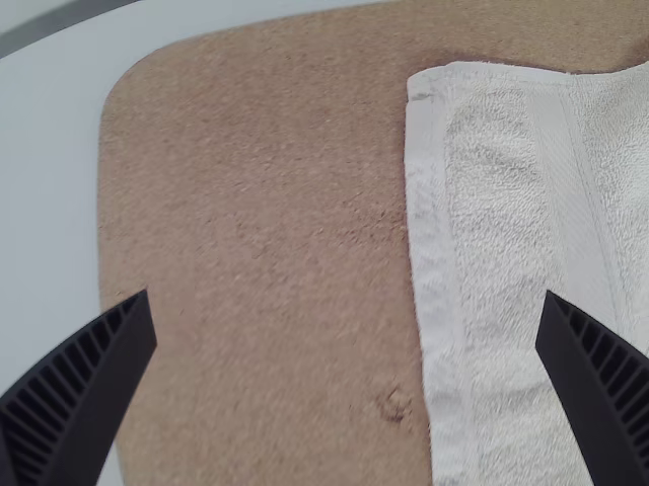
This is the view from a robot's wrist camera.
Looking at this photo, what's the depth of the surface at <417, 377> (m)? 0.22 metres
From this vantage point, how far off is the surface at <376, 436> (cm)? 21 centimetres
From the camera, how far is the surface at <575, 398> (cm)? 11 centimetres
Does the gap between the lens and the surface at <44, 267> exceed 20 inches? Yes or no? No
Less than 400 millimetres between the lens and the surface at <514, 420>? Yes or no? Yes
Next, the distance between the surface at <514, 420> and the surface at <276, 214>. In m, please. 0.13 metres
